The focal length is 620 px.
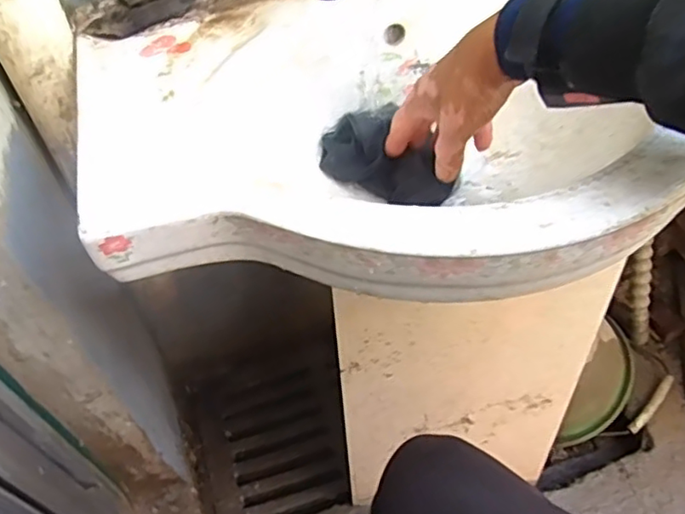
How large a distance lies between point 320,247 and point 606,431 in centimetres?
87.2

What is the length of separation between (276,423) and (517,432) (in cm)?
47.9

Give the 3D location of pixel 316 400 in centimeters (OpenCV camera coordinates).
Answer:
(-5.5, 28.2, 119.7)

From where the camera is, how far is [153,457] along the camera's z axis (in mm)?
881

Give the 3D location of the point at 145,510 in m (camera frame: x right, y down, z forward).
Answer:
(-0.318, 0.407, 0.960)

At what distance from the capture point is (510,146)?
25.87 inches

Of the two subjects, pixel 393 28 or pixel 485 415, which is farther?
pixel 485 415

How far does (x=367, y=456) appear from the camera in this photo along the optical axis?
900 mm

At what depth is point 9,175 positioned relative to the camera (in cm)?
55.2

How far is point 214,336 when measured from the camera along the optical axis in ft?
3.749

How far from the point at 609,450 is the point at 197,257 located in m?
0.937

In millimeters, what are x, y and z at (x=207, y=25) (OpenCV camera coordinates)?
(-135, -227, 606)

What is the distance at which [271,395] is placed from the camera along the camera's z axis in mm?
1199

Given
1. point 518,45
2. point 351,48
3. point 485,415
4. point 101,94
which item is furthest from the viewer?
point 485,415

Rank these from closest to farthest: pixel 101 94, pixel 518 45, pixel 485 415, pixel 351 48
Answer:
pixel 518 45 → pixel 101 94 → pixel 351 48 → pixel 485 415

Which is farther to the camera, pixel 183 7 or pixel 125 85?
pixel 183 7

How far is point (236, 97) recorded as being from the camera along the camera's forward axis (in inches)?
21.19

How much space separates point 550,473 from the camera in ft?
3.540

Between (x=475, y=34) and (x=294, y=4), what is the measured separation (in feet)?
0.790

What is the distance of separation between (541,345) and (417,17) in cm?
39.0

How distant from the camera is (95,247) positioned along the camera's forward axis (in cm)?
41.7

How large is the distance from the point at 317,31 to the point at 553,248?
32.9 centimetres
